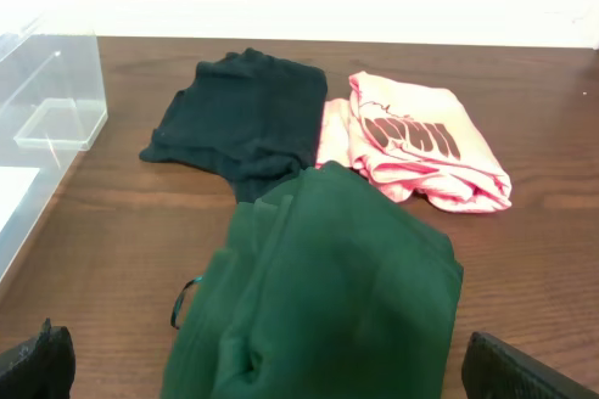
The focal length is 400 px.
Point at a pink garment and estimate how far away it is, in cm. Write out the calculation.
Location: (399, 134)
Opposite edges: (323, 125), (496, 161)
Size in pixels = √((496 − 323)² + (161 − 125)²) = 177 px
Actual size ≈ 15.5 cm
Distance = focal length × actual size ÷ size in pixels = 400 × 15.5 ÷ 177 = 35.0 cm
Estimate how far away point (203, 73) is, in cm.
39.9
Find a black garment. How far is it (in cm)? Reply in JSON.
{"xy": [238, 129], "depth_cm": 36.4}
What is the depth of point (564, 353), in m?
0.243
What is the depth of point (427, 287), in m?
0.218
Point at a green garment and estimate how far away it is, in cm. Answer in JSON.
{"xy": [308, 358], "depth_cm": 17.0}
